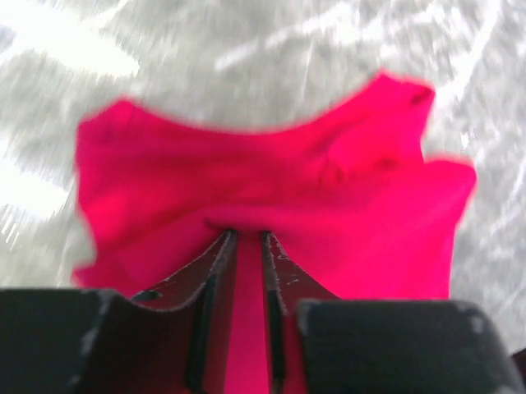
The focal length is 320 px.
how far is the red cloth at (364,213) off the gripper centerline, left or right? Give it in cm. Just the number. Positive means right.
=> 6.3
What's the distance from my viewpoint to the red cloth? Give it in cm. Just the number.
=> 17.9
